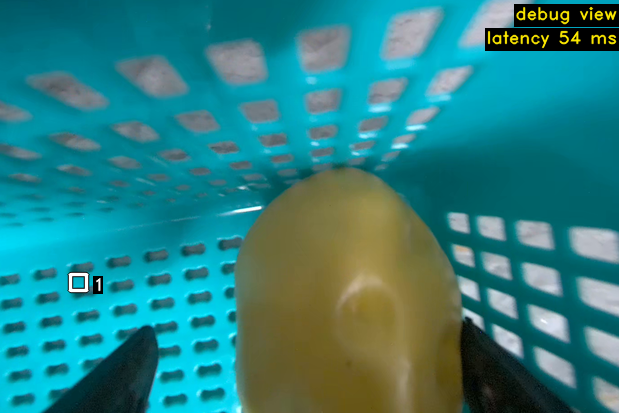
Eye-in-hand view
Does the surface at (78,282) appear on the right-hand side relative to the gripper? No.
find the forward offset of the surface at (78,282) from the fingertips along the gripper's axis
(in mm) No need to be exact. 30 mm.
